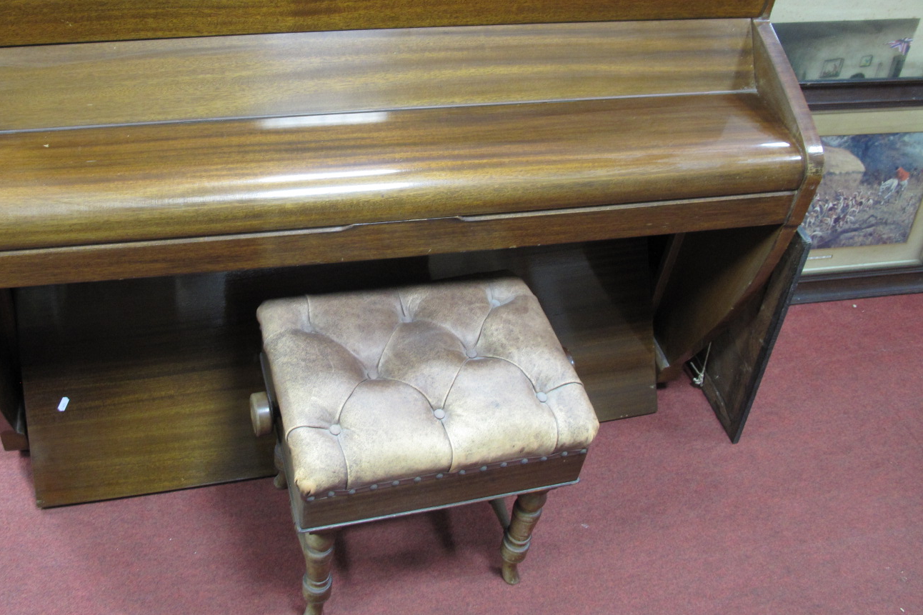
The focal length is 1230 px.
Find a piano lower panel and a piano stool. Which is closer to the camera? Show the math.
Piano lower panel: pixel (211, 343), depth ≈ 220.3 cm
Piano stool: pixel (418, 410), depth ≈ 178.3 cm
Compare the depths: 178.3 < 220.3
Closer to the camera: piano stool
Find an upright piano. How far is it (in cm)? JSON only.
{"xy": [337, 100], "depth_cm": 191.7}
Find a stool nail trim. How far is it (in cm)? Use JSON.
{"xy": [436, 476], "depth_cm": 177.2}
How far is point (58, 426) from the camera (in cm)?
215.5
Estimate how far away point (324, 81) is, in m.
1.92
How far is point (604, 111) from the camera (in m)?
1.97
